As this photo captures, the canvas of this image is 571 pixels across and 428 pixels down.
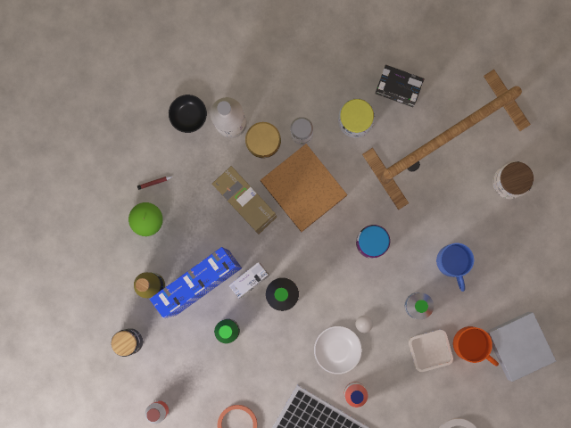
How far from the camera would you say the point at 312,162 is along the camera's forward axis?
3.590 m

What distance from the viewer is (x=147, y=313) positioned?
11.941ft

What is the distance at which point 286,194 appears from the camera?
11.769ft

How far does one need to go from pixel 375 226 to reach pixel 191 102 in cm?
54.5

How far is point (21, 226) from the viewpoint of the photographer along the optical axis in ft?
11.990

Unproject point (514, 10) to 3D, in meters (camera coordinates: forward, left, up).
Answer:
(3.661, -0.552, 0.492)

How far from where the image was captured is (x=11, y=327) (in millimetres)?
3643

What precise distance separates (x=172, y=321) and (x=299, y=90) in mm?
634

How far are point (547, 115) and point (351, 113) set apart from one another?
48.4 cm

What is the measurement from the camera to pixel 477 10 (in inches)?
144.19

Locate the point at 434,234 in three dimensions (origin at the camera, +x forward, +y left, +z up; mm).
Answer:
(3638, -358, -50)

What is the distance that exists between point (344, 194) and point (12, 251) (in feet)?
2.668

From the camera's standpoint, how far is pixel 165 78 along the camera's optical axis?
12.029 ft

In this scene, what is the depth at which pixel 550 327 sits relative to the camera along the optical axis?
11.886ft
